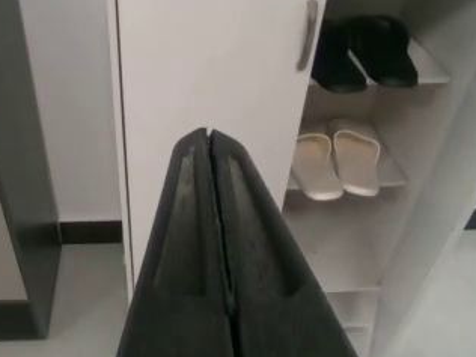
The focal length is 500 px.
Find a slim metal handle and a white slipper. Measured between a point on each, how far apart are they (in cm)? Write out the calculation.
Slim metal handle: pixel (312, 0), depth ≈ 57.3 cm
White slipper: pixel (356, 139), depth ≈ 91.7 cm
Gap across the image ≈ 22.6 cm
Depth gap = 91.7 - 57.3 = 34.4 cm
Distance = sqrt(gap across the image^2 + depth gap^2) = sqrt(22.6^2 + 34.4^2) = 41.2 cm
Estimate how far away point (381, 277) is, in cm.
96.9
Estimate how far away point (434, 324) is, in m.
1.065
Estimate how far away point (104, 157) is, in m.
1.067
